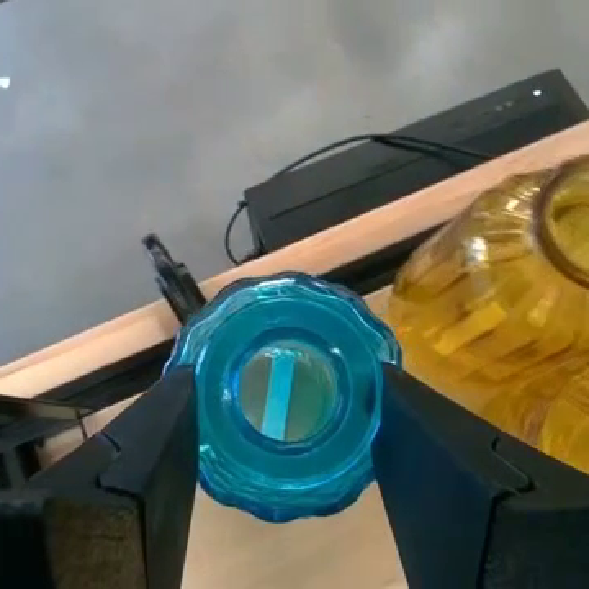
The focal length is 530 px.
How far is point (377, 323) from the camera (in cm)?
10.7
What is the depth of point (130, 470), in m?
0.063
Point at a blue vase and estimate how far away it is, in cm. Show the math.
Location: (288, 344)
Endpoints: (248, 513), (303, 275)
Apparent size = √((303 - 248)² + (513 - 275)²) = 244 px
Real size ≈ 4.7 cm
Depth = focal length · real size / apparent size = 530 · 4.7 / 244 = 10.2 cm
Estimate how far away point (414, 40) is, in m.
1.309
